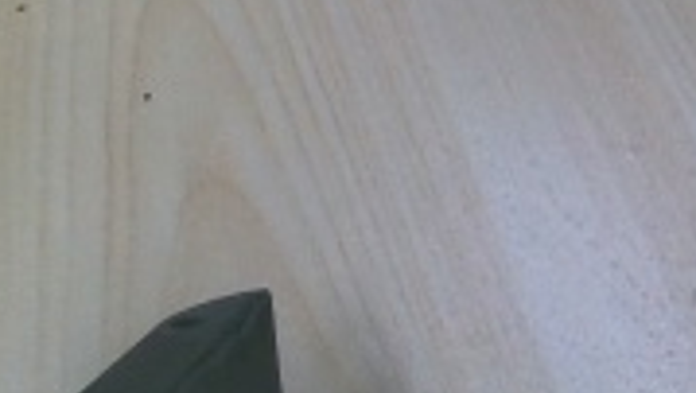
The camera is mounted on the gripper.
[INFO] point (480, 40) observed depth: 13.9 cm
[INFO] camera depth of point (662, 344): 10.3 cm
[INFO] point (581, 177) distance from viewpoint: 12.0 cm
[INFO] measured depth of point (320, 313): 11.5 cm
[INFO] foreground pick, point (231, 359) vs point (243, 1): Point (231, 359)
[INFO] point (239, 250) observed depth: 12.4 cm
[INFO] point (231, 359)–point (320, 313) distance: 3.6 cm
